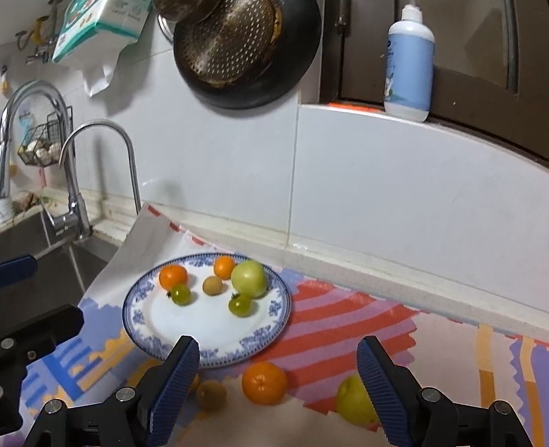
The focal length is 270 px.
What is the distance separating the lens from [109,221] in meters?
0.583

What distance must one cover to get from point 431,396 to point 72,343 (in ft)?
1.187

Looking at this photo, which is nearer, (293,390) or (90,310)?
(293,390)

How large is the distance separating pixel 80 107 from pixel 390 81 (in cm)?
70.8

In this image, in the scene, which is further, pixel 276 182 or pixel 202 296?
pixel 276 182

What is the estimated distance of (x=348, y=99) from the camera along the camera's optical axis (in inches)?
14.15

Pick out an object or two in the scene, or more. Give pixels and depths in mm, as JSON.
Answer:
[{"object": "blue-rimmed plate", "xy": [274, 315], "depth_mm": 313}, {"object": "pump bottle", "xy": [409, 70], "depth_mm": 255}, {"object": "brown fruit", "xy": [210, 395], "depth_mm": 197}, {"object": "orange", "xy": [264, 382], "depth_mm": 203}, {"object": "yellow-green apple", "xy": [355, 400], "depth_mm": 180}, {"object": "dark pan", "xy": [246, 45], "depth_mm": 281}]

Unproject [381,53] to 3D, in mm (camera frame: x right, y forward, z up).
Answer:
(146, 311, 245)

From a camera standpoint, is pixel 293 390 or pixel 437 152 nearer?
pixel 293 390

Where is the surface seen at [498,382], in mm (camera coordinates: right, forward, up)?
(279, 206, -181)

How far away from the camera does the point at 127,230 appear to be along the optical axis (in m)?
0.540

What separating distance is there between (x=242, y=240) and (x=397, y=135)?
27.4cm

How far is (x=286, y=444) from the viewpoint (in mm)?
174

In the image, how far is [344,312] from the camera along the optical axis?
1.092ft

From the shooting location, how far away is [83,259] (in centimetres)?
46.0

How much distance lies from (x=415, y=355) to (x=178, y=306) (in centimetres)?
30.5

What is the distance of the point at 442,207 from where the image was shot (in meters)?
0.288

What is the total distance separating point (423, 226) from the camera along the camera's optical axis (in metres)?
0.308
